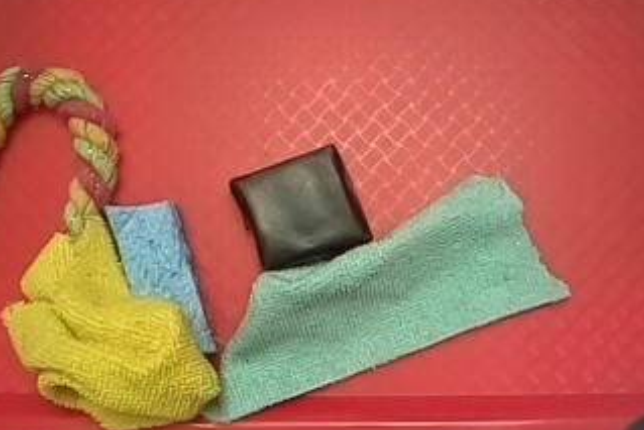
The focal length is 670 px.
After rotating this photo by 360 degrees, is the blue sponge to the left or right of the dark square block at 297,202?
left
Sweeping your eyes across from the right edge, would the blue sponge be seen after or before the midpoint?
after
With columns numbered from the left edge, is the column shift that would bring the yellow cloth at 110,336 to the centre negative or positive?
positive
